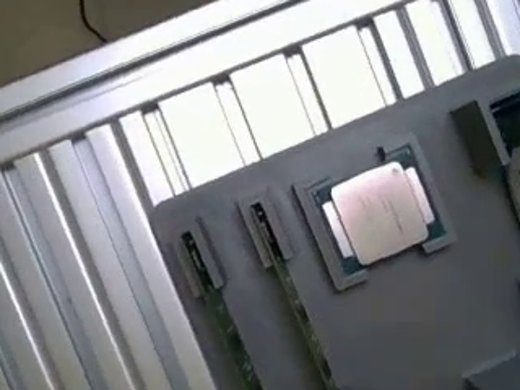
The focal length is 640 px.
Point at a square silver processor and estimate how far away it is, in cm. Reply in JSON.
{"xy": [377, 212], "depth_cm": 31.1}
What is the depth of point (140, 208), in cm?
32.9
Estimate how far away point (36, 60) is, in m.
1.148
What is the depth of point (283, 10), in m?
0.326
